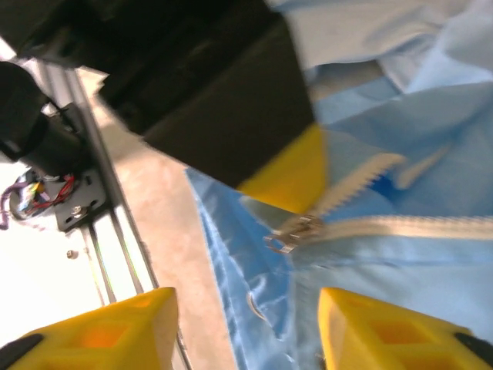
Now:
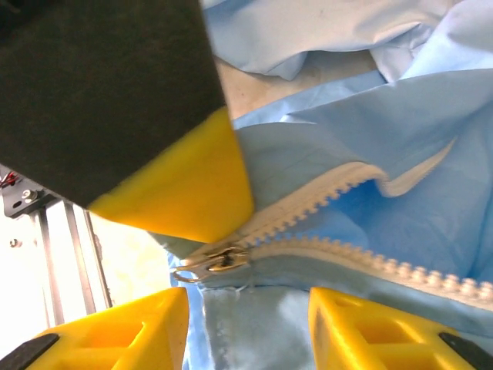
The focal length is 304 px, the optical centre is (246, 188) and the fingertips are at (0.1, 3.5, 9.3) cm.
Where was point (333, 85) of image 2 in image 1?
[347, 93]
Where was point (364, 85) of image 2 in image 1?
[375, 91]
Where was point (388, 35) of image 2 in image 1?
[393, 45]
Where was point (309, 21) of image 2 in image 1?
[322, 38]
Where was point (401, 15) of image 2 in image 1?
[404, 26]
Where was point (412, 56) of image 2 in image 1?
[416, 63]
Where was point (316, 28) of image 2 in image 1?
[329, 43]
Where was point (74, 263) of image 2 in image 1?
[126, 268]
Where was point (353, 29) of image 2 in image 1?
[361, 42]
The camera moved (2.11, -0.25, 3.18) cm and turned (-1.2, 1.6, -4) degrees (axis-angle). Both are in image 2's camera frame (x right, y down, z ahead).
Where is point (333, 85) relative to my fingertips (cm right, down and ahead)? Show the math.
Match in image 1: (347, 93)
Lens distortion: small
Corrected for the turn = (347, 93) rotated by (1.2, -1.6, 4) degrees = (345, 94)
Parallax in x = 345 - 333 = 12 px
Pixels from centre = 345 - 246 = 99 px
Depth = (focal length × move right - pixels from centre × move ahead) / parallax = (304 × 2.11 - 99 × 3.18) / 12 = (641.44 - 314.82) / 12 = 326.62 / 12 = 27.2 cm
Right of the camera = (x - centre x) × depth / focal length = (333 - 246) × 27.2 / 304 = 7.8 cm
Down from the camera = (y - centre y) × depth / focal length = (85 - 188) × 27.2 / 304 = -9.2 cm
Offset = (right, down, depth) - fingertips = (7.8, -9.2, 27.2) - (0.1, 3.5, 9.3) = (7.7, -12.7, 17.9) cm
Between the fingers? no
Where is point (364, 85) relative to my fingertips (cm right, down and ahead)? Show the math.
Match in image 1: (375, 91)
Lens distortion: small
Corrected for the turn = (375, 91) rotated by (1.2, -1.6, 4) degrees = (373, 94)
Parallax in x = 373 - 364 = 9 px, too small to triangulate
Depth ≈ 26.9 cm
Right of the camera = (x - centre x) × depth / focal length = (364 - 246) × 26.9 / 304 = 10.4 cm
Down from the camera = (y - centre y) × depth / focal length = (85 - 188) × 26.9 / 304 = -9.1 cm
Offset = (right, down, depth) - fingertips = (10.4, -9.1, 26.9) - (0.1, 3.5, 9.3) = (10.3, -12.6, 17.6) cm
Between the fingers? no
